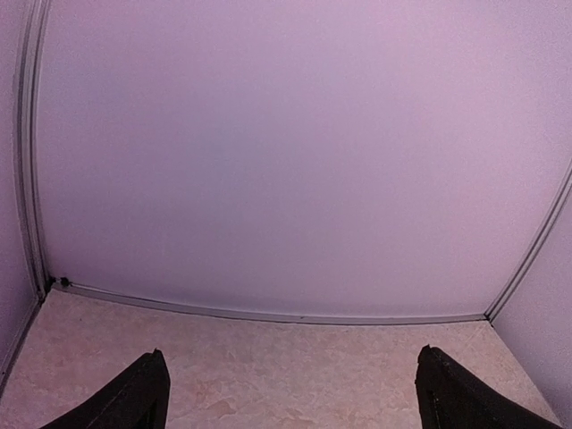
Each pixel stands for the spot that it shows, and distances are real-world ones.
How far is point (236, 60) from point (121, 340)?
1.557 feet

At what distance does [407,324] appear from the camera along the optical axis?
2.347 feet

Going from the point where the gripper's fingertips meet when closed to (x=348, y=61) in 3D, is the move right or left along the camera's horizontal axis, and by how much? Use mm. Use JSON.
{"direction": "right", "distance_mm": 91}

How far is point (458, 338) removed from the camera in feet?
2.24

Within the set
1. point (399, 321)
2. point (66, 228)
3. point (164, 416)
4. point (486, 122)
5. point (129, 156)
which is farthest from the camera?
point (399, 321)

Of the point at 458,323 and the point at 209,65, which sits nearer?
the point at 209,65

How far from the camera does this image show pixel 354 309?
0.69 meters

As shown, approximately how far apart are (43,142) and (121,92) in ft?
0.54

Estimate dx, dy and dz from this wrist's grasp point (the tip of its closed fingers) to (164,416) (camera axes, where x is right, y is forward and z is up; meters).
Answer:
(-0.044, -0.004, -0.020)

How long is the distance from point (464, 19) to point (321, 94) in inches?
12.03

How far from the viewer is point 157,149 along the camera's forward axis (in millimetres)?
448

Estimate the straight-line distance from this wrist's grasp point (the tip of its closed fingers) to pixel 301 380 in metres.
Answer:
0.46

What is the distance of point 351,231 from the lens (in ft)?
1.91

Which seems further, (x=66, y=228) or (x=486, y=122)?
(x=486, y=122)

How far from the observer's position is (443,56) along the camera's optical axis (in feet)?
1.47

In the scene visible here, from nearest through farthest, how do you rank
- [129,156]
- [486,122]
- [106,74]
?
[106,74]
[129,156]
[486,122]

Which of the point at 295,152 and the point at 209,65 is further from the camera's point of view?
the point at 295,152

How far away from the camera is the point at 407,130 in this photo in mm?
504

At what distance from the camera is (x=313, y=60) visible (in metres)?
0.43

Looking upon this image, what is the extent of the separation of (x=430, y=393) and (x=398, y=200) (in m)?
0.52

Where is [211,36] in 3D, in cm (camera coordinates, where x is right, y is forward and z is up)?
(-10.6, 38.5, 25.0)

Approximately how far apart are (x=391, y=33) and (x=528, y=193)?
546 millimetres

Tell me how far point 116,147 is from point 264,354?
42.5 cm

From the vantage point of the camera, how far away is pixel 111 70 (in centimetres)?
37.6

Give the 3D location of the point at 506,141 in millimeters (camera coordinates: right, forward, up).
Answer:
(469, 552, 157)

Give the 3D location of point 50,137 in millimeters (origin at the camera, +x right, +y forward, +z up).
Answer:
(-380, 398, 125)

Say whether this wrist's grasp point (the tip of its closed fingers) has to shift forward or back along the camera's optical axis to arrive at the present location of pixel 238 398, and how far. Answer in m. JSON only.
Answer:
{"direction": "forward", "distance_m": 0.329}
